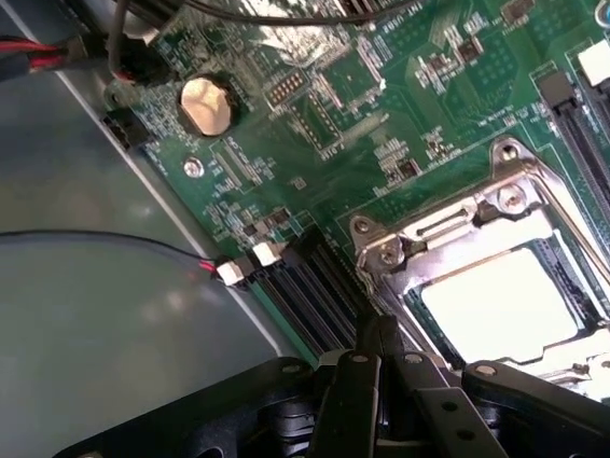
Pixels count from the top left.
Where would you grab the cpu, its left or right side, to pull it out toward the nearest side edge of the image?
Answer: right
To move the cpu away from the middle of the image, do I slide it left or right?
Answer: right
